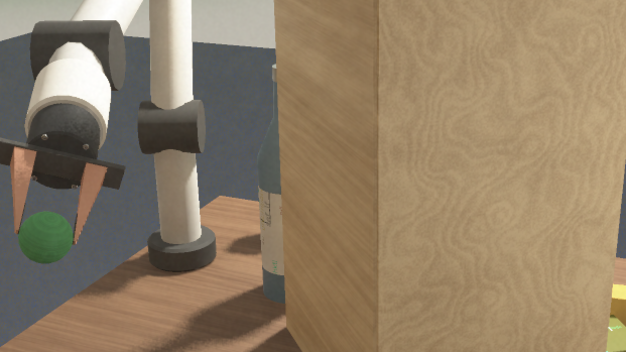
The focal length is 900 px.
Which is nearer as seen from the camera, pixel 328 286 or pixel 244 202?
pixel 328 286

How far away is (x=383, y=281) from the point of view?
2.610 feet

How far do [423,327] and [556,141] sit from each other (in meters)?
0.207

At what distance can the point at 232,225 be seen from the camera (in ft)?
4.571

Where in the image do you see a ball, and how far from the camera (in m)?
(45,237), 0.679 m

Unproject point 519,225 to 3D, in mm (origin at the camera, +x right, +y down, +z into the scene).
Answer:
(190, 45, 826)

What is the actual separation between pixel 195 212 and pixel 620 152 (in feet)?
2.015

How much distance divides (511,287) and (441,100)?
0.208 meters

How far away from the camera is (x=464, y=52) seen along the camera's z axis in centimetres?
74.7

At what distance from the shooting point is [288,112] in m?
0.967

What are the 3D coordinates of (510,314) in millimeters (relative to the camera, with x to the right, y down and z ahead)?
(188, 132, 857)

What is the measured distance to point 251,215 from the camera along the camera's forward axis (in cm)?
142.8

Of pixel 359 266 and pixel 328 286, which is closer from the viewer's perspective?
pixel 359 266

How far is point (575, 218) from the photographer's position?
845 millimetres

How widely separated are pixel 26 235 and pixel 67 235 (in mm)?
29

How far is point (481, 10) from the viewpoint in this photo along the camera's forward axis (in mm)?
740

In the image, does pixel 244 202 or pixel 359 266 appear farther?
pixel 244 202

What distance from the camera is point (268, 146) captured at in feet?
3.612
